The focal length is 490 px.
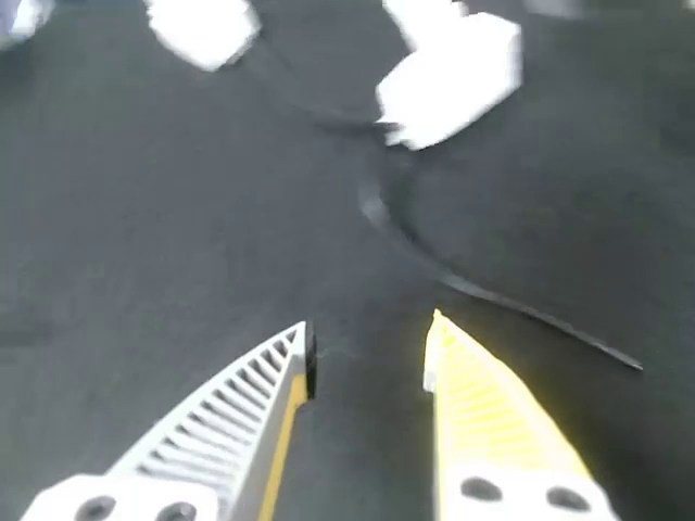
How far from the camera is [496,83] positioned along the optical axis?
7.68 inches

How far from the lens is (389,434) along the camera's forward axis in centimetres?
15.8

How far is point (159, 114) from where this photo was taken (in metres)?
0.251

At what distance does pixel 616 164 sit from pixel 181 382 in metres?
0.178

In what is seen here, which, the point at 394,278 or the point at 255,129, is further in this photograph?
the point at 255,129

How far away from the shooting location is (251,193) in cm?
21.4

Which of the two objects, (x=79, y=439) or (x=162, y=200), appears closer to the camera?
(x=79, y=439)

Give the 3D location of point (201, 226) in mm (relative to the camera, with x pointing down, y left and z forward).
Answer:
(-12, 57, 212)

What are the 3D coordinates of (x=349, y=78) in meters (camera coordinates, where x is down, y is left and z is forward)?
(-0.082, -0.007, 0.231)

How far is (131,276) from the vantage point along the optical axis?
20.8cm

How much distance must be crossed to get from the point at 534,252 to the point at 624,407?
0.056 meters

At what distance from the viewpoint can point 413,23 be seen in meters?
0.233

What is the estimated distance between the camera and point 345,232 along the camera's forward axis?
7.65 inches

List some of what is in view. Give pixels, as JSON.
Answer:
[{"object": "black cable", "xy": [502, 299]}]

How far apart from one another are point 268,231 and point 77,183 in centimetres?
10.8

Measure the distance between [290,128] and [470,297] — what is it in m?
0.113

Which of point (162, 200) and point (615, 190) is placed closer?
point (615, 190)

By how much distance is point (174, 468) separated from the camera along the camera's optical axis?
0.262 ft
